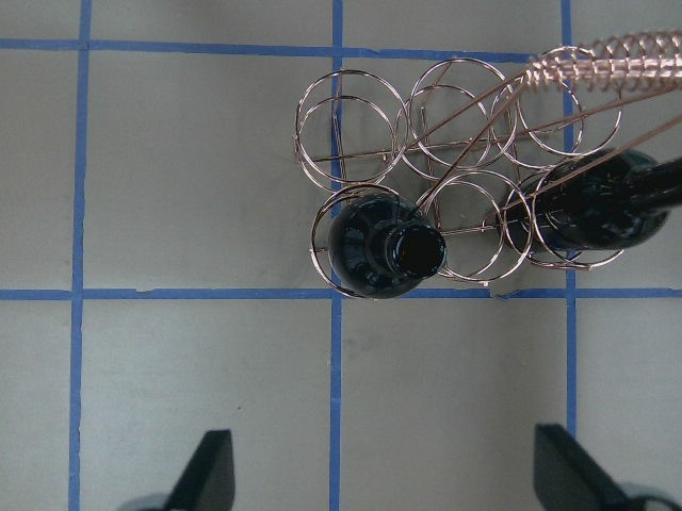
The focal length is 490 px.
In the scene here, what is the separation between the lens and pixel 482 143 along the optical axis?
0.495 meters

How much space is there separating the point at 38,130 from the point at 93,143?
0.169 feet

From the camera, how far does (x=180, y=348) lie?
0.469 m

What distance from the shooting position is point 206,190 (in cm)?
47.3

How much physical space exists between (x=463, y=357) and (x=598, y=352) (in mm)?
140

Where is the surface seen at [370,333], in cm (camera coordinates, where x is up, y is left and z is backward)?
(-8.0, -2.2, -48.2)

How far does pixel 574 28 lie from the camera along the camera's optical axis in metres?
0.504

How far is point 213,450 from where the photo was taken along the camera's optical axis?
5.11 inches

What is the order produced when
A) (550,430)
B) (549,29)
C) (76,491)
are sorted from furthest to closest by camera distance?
(549,29), (76,491), (550,430)

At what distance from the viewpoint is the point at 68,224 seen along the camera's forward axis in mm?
463

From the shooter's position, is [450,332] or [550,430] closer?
[550,430]

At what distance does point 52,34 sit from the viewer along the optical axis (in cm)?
46.6

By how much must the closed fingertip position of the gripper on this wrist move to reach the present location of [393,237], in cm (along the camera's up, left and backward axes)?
(6.7, -1.2, -8.7)

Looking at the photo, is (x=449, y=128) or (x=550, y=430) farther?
(x=449, y=128)

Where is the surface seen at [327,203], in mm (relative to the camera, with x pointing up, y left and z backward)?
(46, 19, -469)

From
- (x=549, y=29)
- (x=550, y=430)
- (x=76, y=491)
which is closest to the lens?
(x=550, y=430)

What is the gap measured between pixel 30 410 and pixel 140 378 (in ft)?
0.343

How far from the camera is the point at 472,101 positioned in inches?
19.22

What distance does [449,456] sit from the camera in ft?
1.591

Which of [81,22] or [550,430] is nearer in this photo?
[550,430]

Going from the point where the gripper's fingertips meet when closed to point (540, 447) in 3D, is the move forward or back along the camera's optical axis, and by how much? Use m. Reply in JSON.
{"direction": "back", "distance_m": 0.019}

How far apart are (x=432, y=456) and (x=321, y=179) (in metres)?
0.293

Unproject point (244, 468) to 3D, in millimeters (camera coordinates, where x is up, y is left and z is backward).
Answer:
(-207, 98, -471)

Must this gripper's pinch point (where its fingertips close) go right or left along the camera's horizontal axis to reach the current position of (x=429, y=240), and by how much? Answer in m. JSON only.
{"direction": "right", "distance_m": 0.030}

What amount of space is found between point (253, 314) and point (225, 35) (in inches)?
10.71

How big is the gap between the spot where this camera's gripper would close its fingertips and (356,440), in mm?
342

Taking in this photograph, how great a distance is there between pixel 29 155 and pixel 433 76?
39.6 centimetres
